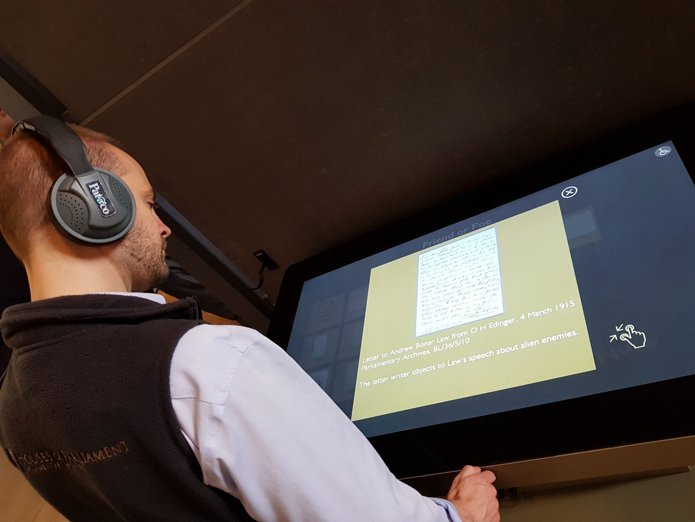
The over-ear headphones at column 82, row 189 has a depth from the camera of 32in.
